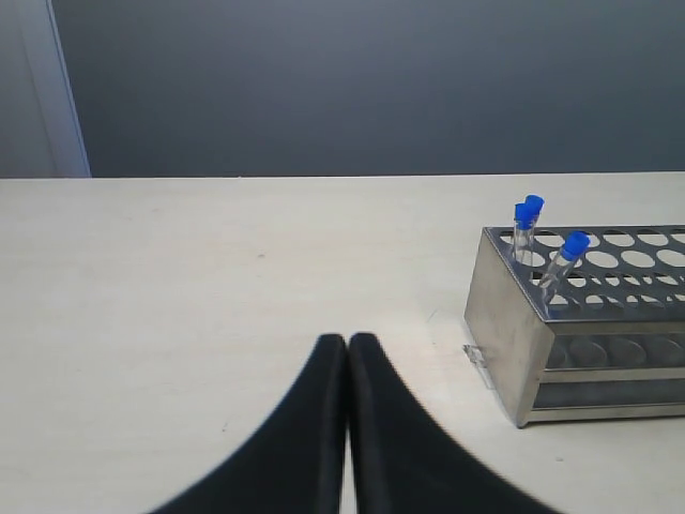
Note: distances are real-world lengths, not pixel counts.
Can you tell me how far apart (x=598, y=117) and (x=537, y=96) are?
0.143m

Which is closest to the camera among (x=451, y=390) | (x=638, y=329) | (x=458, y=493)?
(x=458, y=493)

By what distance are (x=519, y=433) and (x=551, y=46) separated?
0.805m

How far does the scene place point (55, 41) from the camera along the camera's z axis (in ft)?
2.737

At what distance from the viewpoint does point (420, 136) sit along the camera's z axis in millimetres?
1018

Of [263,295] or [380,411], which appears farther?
[263,295]

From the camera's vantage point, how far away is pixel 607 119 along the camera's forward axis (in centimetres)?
105.1

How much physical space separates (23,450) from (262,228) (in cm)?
31.9

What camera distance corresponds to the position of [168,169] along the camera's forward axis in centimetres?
98.9

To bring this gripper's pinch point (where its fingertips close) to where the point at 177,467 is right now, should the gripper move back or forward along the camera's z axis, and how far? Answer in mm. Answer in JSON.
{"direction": "forward", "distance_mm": 202}

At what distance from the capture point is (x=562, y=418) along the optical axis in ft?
1.200

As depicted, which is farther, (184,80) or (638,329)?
(184,80)

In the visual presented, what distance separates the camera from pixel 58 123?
88.9cm

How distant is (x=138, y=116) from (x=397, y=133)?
1.548 feet

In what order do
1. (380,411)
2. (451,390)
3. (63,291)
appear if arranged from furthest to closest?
1. (63,291)
2. (451,390)
3. (380,411)

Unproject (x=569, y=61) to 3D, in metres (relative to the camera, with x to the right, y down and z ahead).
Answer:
(0.424, -0.317, 0.982)

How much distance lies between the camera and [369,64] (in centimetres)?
92.9

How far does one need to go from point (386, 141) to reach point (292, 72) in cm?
22.3

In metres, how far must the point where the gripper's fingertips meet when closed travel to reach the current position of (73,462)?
0.277

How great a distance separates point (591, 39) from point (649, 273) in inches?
28.42

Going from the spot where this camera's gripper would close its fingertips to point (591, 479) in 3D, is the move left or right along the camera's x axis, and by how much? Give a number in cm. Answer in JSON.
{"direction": "right", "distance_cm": 15.5}

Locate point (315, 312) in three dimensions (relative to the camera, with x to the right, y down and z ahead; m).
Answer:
(-0.022, 0.070, 0.467)

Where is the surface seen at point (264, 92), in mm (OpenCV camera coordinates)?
(-133, -249, 936)

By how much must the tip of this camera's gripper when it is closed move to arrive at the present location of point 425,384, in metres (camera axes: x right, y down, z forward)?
(0.062, 0.082, 0.278)

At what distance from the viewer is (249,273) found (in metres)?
0.513

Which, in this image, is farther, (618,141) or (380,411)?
(618,141)

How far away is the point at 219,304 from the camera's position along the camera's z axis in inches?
18.42
